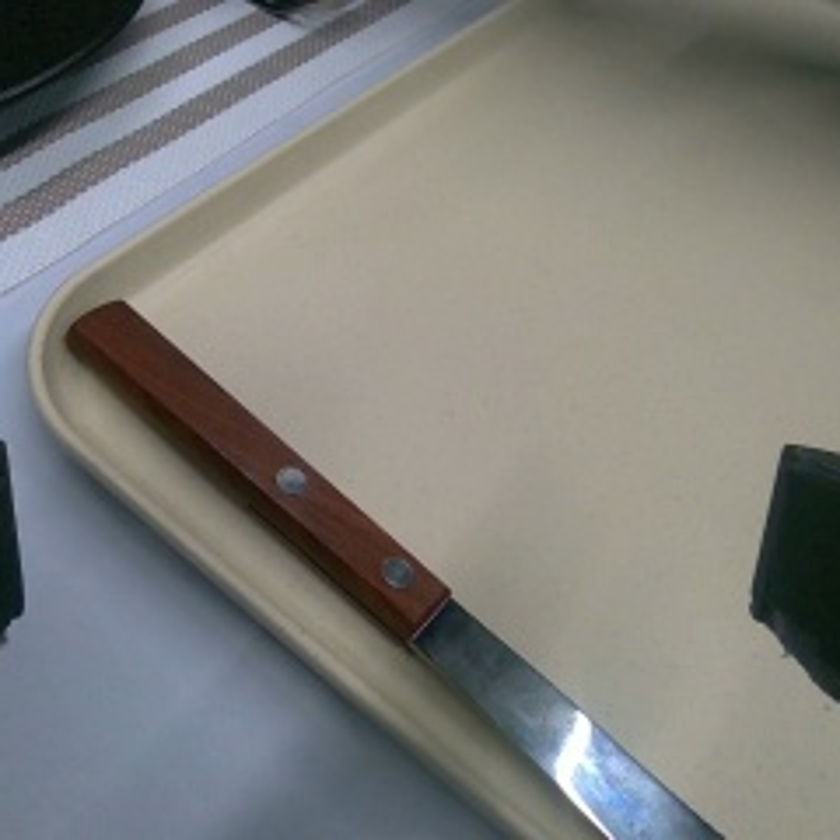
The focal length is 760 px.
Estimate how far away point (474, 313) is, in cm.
19.8
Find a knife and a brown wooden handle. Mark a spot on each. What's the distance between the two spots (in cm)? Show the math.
Knife: at (614, 792), depth ≈ 13.1 cm
Brown wooden handle: at (113, 341), depth ≈ 16.6 cm
Difference across the image ≈ 12.6 cm
Depth difference = 16.6 − 13.1 = 3.5 cm
Straight-line distance = √(difference across the image² + depth difference²) = √(12.6² + 3.5²) = 13.1 cm
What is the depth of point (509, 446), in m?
0.176
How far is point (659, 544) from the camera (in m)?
0.166
